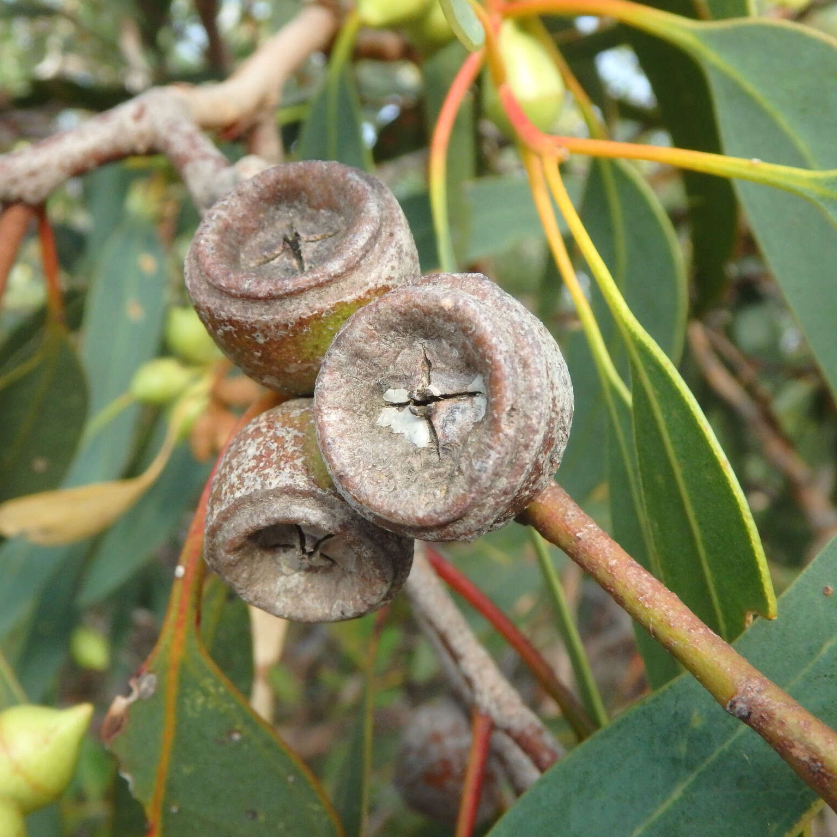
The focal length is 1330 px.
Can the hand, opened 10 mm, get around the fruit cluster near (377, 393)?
No.
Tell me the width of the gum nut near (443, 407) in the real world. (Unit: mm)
14 mm.
